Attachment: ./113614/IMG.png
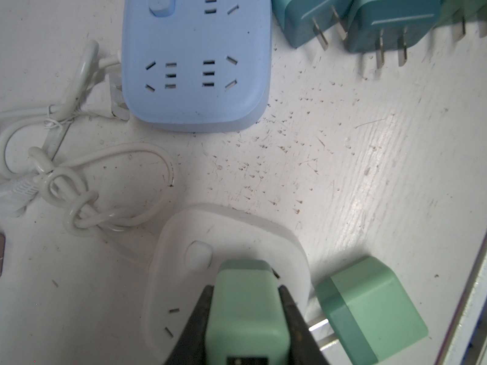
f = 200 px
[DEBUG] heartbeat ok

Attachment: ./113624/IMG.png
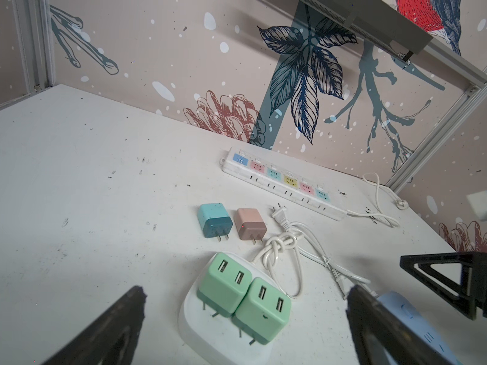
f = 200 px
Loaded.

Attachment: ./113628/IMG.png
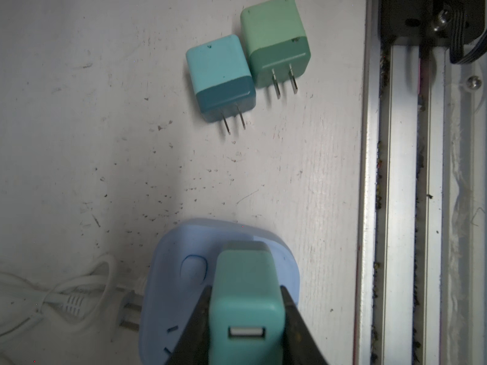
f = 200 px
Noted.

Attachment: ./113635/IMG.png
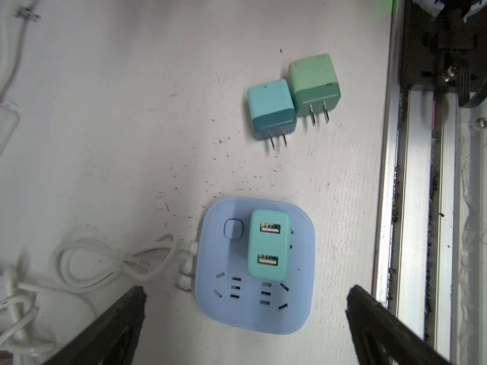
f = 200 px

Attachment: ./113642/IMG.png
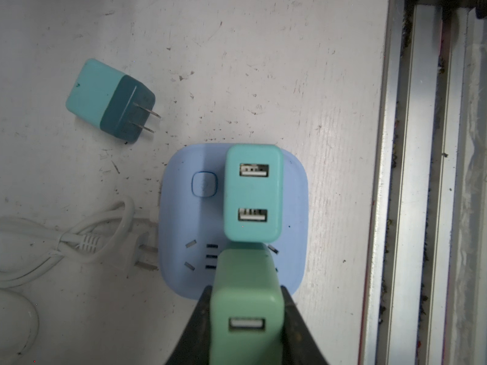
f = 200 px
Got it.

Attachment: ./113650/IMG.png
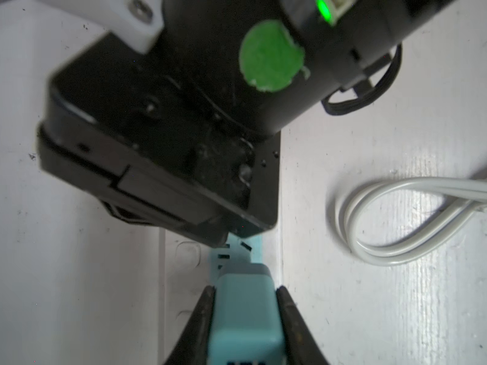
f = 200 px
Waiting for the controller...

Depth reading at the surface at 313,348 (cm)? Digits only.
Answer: 6.2
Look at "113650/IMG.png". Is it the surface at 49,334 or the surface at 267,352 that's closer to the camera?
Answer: surface at 267,352
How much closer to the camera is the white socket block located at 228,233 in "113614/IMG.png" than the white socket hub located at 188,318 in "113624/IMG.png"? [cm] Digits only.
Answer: 7.2
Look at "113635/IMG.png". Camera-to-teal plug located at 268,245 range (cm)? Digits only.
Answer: 12.9
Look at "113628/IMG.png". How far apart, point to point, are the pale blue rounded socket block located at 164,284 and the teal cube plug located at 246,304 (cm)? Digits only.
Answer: 8.4
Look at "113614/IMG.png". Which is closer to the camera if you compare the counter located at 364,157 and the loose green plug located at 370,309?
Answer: loose green plug
